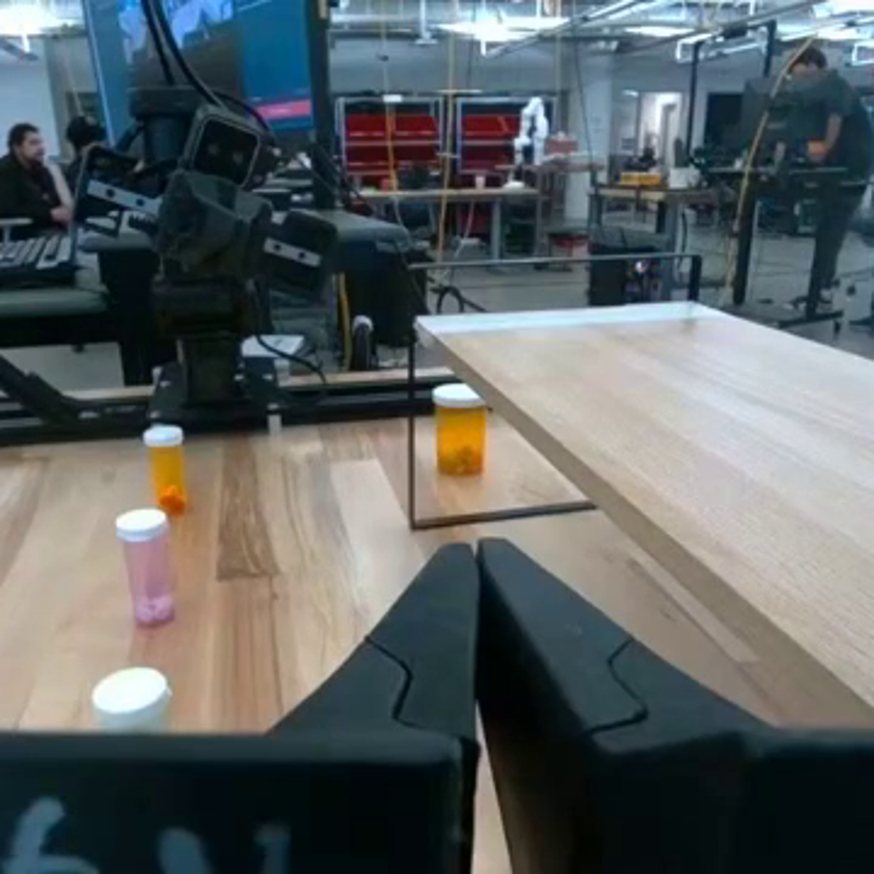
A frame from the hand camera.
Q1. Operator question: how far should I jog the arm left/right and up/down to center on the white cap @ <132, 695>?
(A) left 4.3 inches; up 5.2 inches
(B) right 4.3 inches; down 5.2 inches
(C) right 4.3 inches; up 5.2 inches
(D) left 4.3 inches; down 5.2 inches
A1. D

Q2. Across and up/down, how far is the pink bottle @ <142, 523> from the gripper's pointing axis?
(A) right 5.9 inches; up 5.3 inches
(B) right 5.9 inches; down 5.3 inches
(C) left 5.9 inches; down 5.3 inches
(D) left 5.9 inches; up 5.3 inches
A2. C

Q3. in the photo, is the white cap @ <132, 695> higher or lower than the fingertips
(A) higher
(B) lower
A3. B

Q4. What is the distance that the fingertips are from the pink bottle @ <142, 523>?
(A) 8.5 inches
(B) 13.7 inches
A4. B

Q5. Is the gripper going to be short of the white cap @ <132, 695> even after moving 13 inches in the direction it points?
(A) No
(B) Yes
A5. A

